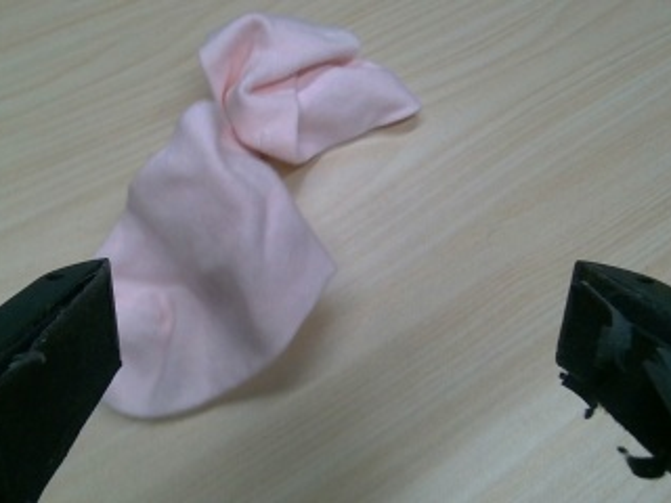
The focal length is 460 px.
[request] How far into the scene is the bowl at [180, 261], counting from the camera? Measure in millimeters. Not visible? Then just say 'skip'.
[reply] skip
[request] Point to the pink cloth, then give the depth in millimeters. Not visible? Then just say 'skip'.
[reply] [237, 221], 145 millimeters
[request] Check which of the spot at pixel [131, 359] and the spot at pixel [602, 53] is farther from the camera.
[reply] spot at pixel [602, 53]
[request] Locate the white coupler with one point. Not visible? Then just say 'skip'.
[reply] skip
